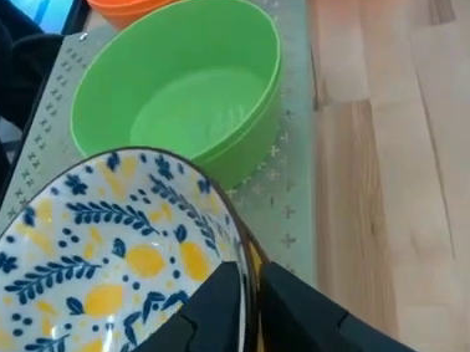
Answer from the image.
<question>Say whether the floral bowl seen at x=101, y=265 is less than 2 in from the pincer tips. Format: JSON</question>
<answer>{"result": false}</answer>
